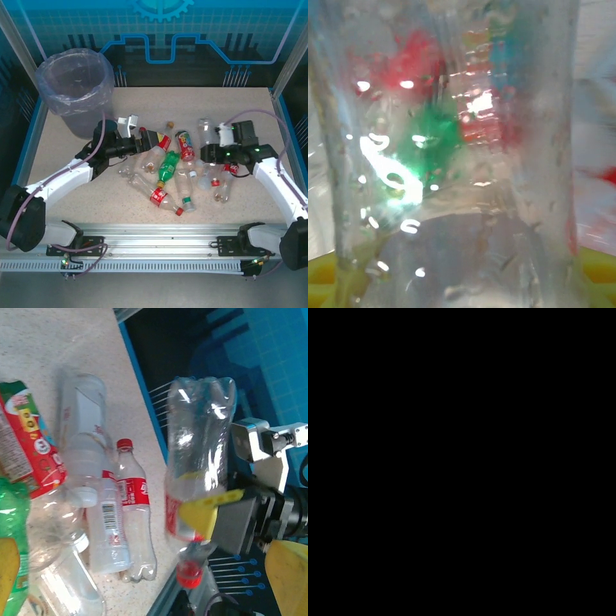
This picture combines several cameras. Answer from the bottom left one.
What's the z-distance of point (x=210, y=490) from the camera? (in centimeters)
Roughly 24.7 centimeters from the viewpoint.
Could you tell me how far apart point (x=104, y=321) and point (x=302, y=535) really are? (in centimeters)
Around 61.9 centimeters.
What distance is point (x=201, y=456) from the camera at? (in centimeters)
Close to 23.8 centimeters.
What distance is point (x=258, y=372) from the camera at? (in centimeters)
Around 63.3 centimeters.
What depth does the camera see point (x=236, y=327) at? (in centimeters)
The depth is 63.5 centimeters.
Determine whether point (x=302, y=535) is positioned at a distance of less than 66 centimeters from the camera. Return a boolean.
True
